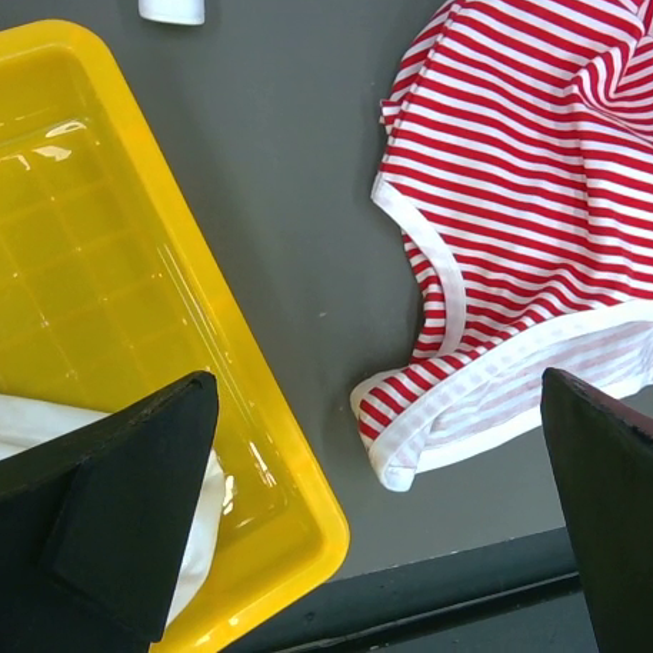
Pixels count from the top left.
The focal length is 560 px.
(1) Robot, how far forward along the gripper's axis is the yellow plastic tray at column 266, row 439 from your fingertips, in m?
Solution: 0.032 m.
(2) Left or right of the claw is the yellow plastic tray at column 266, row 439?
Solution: Left.
